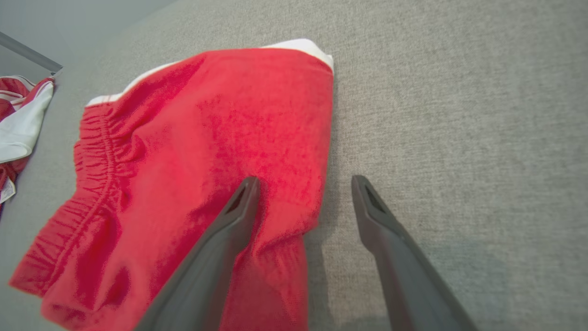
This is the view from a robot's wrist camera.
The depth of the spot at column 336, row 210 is 0.117 m.
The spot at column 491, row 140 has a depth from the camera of 0.101 m.
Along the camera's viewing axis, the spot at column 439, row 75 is 0.119 m out.
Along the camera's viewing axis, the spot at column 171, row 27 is 0.255 m out.
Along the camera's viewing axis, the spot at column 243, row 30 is 0.195 m out.
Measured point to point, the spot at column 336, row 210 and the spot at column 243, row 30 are 0.170 m apart.
